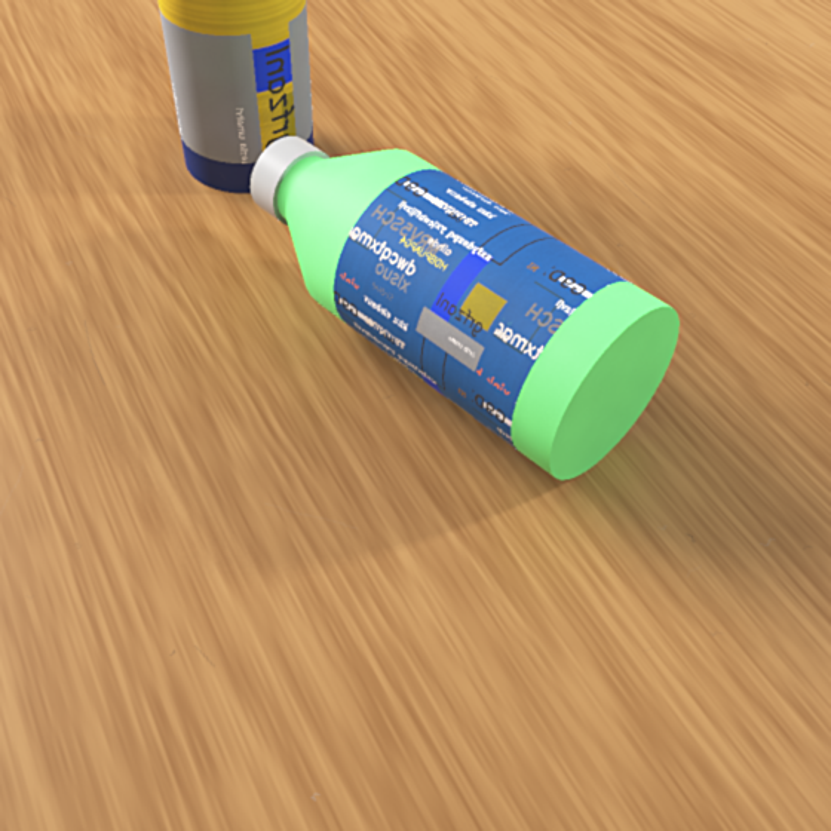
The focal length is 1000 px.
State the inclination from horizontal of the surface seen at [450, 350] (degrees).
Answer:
About 73 deg
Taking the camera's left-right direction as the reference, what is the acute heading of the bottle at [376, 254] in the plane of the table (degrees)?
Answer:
About 45 deg
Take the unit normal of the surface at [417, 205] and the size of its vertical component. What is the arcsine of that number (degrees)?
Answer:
About 78 deg
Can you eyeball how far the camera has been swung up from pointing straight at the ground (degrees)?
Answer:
About 42 deg
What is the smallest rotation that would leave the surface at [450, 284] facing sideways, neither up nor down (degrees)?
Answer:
About 49 deg
